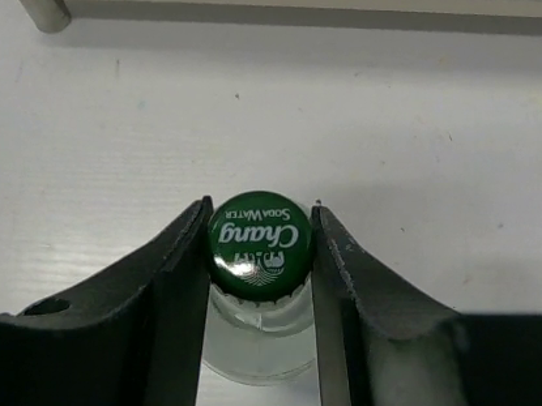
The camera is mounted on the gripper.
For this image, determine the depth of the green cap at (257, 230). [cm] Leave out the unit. 11.9
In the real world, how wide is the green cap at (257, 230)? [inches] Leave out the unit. 0.8
